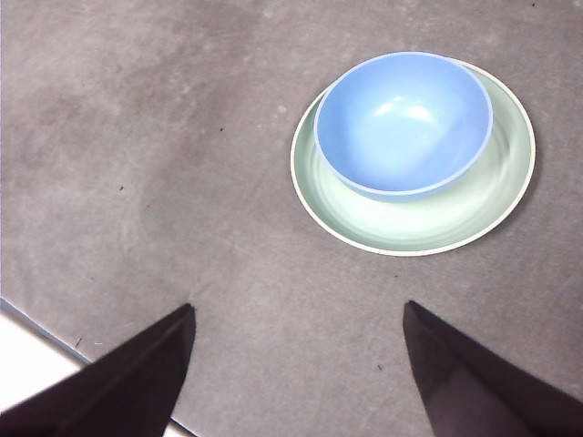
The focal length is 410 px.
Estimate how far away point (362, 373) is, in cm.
30.6
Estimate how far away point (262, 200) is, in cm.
38.9
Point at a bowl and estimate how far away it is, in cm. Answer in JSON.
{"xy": [403, 123], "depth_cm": 38.5}
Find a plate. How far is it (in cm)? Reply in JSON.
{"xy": [428, 219], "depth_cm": 33.9}
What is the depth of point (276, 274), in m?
0.355
